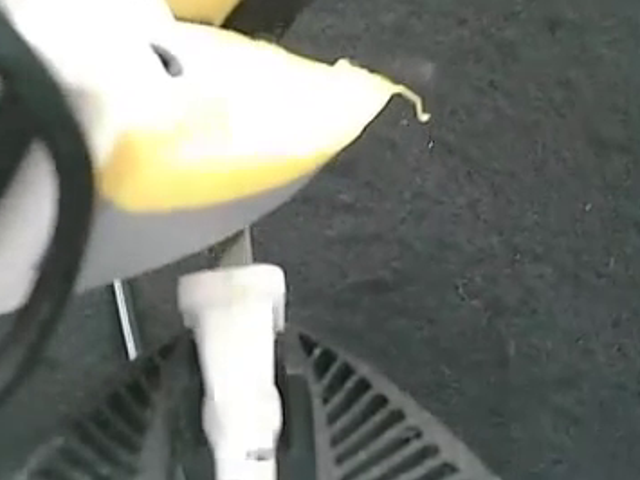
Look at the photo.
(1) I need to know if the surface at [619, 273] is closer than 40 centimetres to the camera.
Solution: yes
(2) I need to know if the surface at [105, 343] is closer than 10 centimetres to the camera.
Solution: no
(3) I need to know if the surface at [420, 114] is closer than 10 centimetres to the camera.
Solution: no
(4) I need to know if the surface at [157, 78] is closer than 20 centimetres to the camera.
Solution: yes
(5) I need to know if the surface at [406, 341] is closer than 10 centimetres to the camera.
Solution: no
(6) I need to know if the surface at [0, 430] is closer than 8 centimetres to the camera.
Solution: no
